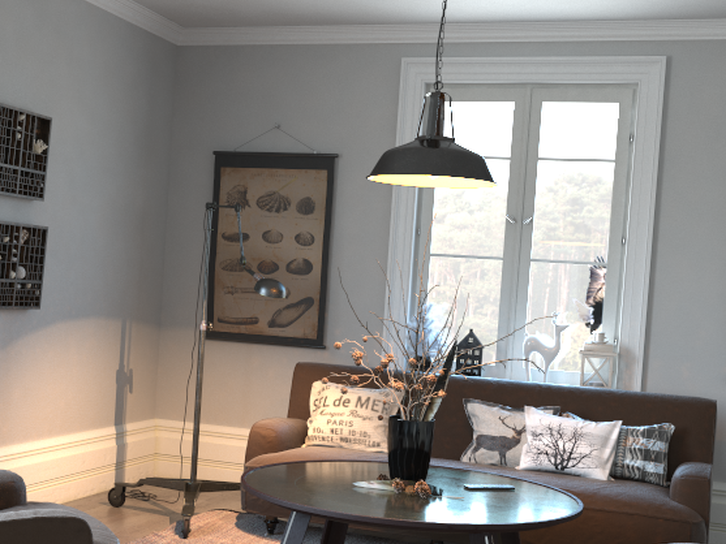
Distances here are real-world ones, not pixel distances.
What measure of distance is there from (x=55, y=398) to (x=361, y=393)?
161 cm

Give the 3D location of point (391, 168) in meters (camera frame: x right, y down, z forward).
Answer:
(0.10, -0.38, 4.27)

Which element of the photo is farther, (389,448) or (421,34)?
(421,34)

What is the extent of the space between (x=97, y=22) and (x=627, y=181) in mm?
2969

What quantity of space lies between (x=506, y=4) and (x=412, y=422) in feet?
8.58

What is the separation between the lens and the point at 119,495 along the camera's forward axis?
5.98m

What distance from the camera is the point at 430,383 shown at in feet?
14.2

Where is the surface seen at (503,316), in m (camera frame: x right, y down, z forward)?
(0.78, 0.25, 6.49)

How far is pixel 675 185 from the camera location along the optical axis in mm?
6209

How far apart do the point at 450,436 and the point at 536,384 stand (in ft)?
1.65

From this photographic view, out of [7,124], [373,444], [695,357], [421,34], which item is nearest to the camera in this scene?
[7,124]

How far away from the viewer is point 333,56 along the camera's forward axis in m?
6.79

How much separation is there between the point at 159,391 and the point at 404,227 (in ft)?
6.04

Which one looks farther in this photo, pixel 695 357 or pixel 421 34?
pixel 421 34

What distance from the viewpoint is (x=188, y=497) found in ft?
18.4

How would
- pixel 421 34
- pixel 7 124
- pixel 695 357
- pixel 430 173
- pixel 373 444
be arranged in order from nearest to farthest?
1. pixel 430 173
2. pixel 7 124
3. pixel 373 444
4. pixel 695 357
5. pixel 421 34

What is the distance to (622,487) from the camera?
512cm

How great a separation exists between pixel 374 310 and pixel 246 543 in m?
1.82

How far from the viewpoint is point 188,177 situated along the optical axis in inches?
277

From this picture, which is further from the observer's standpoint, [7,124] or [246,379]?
[246,379]

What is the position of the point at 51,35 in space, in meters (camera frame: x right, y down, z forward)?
(-1.56, -1.18, 5.77)

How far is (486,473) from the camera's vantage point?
4948mm

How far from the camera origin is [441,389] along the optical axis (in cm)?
438
